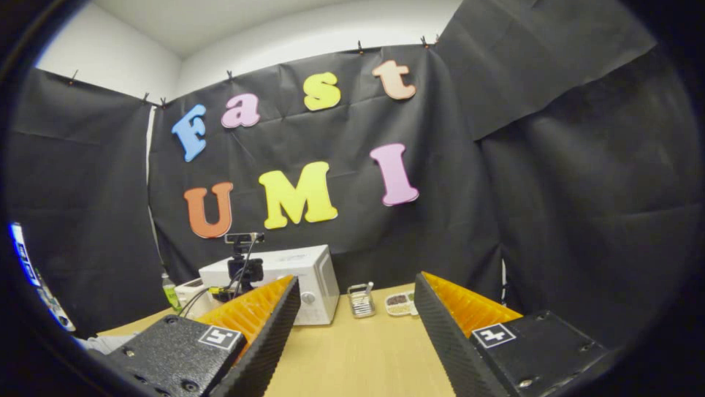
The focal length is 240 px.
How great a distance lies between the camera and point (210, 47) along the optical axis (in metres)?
1.62

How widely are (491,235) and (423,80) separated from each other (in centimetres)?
94.1

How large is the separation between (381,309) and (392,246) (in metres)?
0.36

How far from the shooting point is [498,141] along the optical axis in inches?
32.98

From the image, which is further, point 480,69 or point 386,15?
point 386,15

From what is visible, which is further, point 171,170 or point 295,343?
point 171,170

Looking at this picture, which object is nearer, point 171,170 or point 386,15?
point 171,170

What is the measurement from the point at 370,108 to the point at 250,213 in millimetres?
811

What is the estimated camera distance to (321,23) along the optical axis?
59.81 inches

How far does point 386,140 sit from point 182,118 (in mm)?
1215

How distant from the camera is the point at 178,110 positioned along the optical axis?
107.3 cm

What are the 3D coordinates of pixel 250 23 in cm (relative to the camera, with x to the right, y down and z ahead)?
(-103.2, -200.7, 158.0)

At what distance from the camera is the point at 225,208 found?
1.03 m

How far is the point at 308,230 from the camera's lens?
1022 mm

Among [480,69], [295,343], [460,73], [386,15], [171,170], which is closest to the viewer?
[295,343]

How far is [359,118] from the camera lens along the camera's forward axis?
1061 mm

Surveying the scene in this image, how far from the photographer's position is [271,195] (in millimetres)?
1046

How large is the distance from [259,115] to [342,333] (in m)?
1.15

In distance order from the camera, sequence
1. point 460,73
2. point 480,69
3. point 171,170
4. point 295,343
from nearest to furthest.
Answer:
point 295,343
point 480,69
point 460,73
point 171,170

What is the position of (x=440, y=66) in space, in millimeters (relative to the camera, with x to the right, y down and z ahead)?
(495, -813, 1041)

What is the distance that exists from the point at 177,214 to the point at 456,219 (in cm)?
141.6

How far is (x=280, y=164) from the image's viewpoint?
106.5 cm

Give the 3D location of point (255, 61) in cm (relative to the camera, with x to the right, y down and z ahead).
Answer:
(-82.5, -131.6, 155.0)
